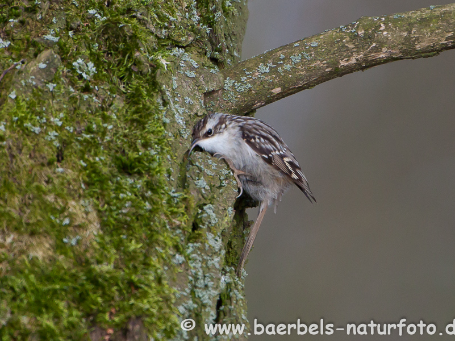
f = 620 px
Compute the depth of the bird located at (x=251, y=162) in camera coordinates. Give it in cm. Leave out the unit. 34
